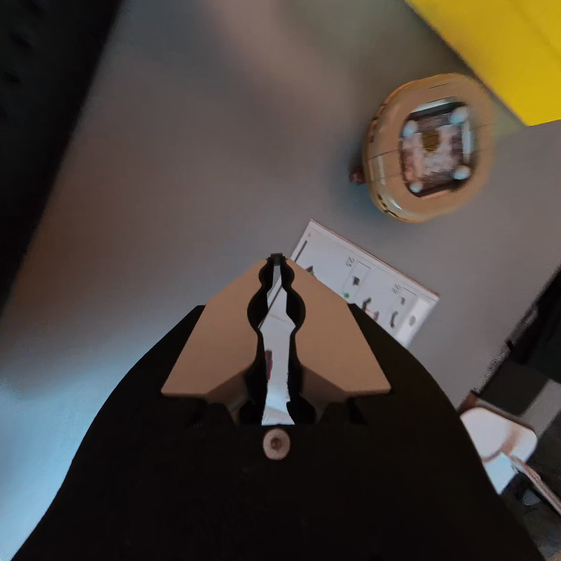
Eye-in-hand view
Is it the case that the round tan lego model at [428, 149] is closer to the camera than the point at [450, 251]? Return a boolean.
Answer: True
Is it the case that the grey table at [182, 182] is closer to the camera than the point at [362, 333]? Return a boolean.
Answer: False
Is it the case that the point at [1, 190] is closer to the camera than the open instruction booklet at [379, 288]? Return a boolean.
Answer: True
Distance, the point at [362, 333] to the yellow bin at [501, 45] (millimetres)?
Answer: I get 266 millimetres.
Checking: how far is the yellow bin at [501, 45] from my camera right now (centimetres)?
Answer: Its depth is about 18.3 centimetres.
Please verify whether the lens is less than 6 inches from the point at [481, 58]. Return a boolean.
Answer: False
